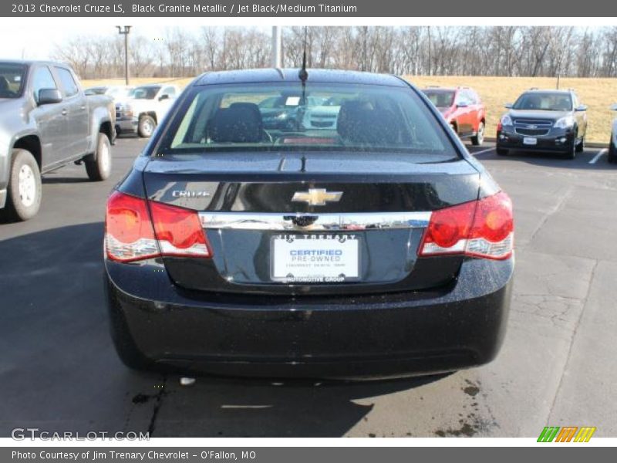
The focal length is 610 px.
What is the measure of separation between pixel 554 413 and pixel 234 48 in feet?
210

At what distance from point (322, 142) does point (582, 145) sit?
49.9 feet

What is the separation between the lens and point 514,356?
3.61 metres

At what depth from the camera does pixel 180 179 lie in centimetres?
244

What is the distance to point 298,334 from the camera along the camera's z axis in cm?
238

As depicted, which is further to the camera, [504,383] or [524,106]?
[524,106]

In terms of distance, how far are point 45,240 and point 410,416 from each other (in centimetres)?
443

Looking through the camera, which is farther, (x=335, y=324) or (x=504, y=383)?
(x=504, y=383)

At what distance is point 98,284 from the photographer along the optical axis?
4.73 meters

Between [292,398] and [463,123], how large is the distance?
1444cm

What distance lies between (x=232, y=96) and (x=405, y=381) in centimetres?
187

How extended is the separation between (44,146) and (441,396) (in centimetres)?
604

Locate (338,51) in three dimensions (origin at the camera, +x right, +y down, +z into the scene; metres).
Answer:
(2.53, -15.35, 51.75)

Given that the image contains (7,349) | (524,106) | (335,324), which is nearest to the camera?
(335,324)

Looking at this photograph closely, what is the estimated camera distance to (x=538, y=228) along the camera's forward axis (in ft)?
22.9

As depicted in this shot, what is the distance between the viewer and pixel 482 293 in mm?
2492

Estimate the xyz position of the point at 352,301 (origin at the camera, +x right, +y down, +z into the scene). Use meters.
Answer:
(0.18, 0.28, 2.41)

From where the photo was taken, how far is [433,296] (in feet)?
8.05

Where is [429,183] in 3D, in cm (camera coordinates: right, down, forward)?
(49, -20, 246)

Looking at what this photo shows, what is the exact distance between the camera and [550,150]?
47.0 ft

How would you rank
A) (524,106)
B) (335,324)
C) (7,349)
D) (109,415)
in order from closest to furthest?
(335,324), (109,415), (7,349), (524,106)

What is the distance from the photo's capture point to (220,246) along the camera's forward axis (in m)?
2.39

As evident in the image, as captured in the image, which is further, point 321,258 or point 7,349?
point 7,349
